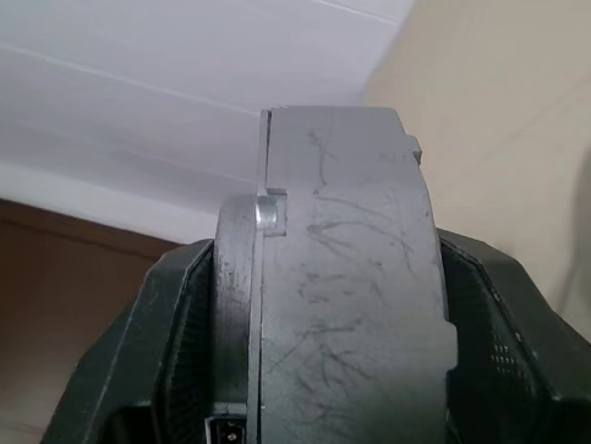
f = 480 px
* **depth of the point at (480, 245):** 8.5cm
* **camera depth of the point at (401, 420):** 6.7cm
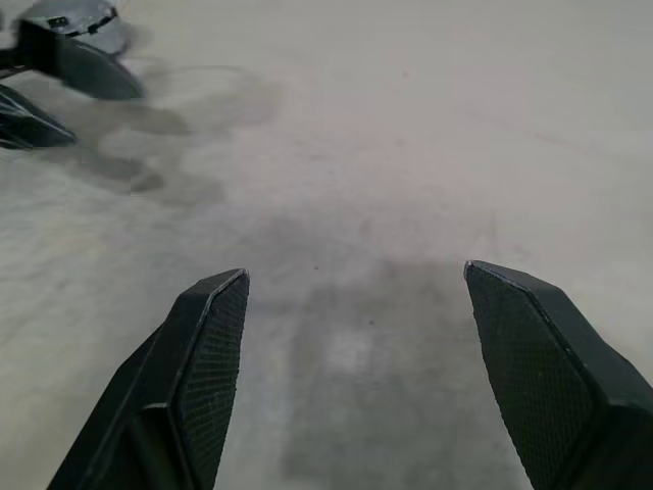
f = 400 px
* **depth of the point at (108, 209):** 20.6cm
* **camera depth of the point at (458, 196):** 18.6cm
